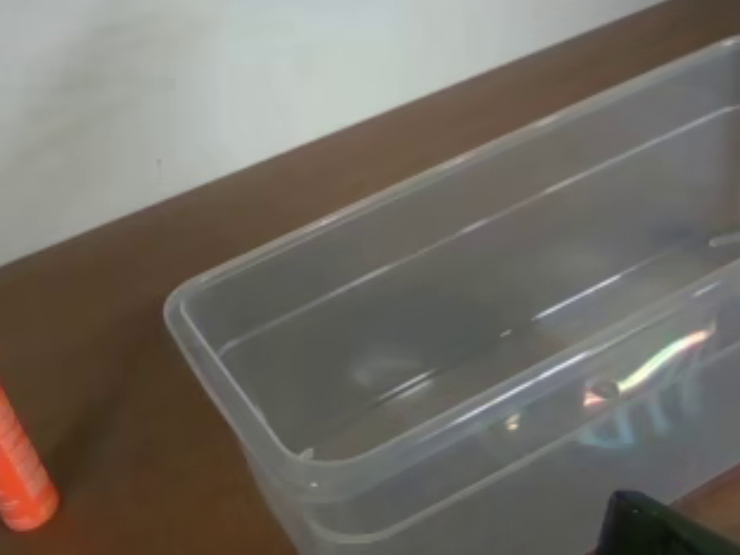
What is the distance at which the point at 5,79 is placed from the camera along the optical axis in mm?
522

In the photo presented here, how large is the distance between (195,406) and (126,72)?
299mm

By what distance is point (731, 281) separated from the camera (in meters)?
0.254

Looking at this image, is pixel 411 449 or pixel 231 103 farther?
pixel 231 103

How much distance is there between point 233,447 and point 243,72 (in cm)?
35.1

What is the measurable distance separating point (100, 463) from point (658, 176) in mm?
310

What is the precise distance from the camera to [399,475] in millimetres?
213

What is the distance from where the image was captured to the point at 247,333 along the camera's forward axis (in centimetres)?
30.5

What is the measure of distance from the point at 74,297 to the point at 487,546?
1.182 feet

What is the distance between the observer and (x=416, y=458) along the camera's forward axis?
0.693 feet

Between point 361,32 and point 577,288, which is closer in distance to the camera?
point 577,288

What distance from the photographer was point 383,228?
0.325 metres

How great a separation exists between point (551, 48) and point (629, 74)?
0.112 m

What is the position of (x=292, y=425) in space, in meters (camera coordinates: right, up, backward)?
(-0.035, -0.066, -0.345)

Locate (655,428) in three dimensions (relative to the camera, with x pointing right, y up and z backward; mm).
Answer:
(92, -49, -274)

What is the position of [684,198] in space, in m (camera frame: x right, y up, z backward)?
(0.156, 0.041, -0.424)

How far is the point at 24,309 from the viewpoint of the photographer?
1.666 ft

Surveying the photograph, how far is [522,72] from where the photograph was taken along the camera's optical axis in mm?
704

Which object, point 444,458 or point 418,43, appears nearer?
point 444,458

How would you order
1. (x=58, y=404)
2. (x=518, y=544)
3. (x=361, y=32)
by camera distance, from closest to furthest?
(x=518, y=544) → (x=58, y=404) → (x=361, y=32)

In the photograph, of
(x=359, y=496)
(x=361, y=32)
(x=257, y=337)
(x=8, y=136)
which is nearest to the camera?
(x=359, y=496)

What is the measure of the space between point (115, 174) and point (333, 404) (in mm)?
332

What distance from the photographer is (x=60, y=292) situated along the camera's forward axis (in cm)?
51.9
